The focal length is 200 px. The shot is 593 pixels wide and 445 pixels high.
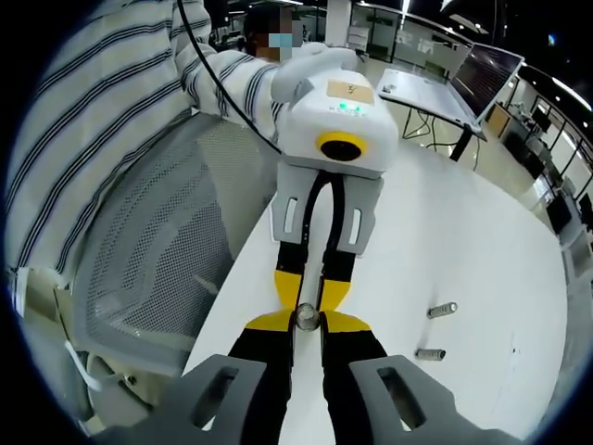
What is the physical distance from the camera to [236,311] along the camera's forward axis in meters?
0.23

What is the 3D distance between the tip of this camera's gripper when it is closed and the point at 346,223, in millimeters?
72

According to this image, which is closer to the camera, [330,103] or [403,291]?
[330,103]

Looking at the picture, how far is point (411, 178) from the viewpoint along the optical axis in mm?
369

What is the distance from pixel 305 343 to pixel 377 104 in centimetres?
25.1

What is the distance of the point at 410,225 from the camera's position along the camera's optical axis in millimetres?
306

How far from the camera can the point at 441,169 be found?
396 millimetres

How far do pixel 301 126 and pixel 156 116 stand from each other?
0.20 metres

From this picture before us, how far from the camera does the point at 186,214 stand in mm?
238

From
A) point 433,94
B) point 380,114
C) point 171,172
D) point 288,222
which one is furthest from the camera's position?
point 433,94

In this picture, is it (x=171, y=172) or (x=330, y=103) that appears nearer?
(x=330, y=103)

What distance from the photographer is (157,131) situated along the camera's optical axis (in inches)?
6.54

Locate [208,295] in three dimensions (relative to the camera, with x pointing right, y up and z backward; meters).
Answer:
(-0.151, -0.108, -0.267)

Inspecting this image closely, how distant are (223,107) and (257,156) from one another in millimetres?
132

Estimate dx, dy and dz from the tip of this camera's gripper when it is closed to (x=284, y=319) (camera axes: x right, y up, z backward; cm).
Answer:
(-1.5, 1.1, 2.7)

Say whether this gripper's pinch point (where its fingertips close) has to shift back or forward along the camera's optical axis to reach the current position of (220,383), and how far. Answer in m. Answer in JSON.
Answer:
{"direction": "back", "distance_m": 0.082}

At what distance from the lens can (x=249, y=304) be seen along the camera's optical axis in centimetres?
24.0

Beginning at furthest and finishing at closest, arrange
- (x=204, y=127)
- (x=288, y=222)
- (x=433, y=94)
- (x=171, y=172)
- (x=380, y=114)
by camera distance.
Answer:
1. (x=433, y=94)
2. (x=204, y=127)
3. (x=171, y=172)
4. (x=288, y=222)
5. (x=380, y=114)

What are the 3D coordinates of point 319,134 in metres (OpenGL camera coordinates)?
(0.008, 0.047, -0.093)

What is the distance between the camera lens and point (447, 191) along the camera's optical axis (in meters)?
0.36

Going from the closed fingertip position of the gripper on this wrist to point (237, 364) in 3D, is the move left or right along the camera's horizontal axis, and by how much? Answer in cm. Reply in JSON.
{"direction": "left", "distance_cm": 2.7}

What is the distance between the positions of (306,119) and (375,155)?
44 mm

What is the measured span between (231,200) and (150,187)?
138 mm

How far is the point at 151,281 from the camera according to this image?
0.19 meters

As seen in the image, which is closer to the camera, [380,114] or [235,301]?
[380,114]

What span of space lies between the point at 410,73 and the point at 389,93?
0.33 meters

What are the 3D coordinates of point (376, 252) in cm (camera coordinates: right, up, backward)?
(10.9, -4.0, -28.1)
